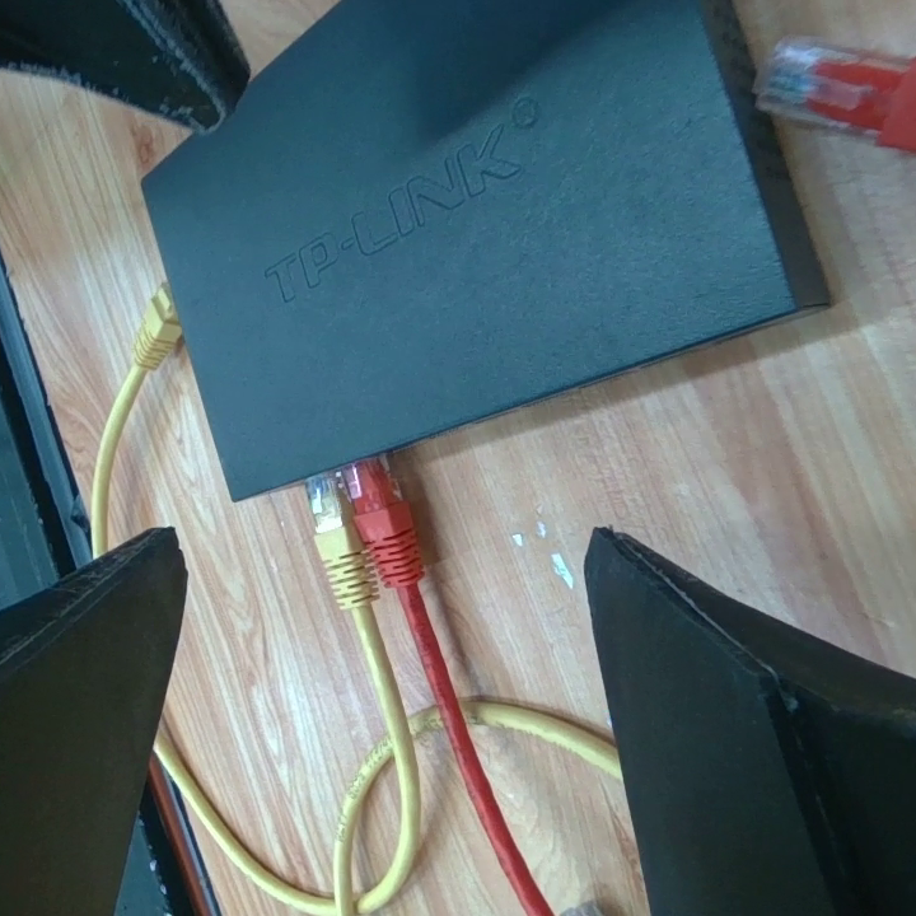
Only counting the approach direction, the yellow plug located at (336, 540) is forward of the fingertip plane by 4cm.
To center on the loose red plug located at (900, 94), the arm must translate right.
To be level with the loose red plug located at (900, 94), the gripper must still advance 5cm.
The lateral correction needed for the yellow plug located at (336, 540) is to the left.
